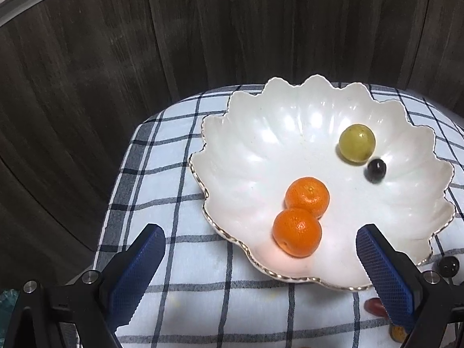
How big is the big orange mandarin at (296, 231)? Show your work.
True size ~ 4.0 cm
Endpoints: (282, 248), (312, 214)
Apparent size = sqrt((312 - 282)**2 + (248 - 214)**2) = 45 px
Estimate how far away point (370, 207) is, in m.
0.255
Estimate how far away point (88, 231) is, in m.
0.499
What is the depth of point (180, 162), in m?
0.311
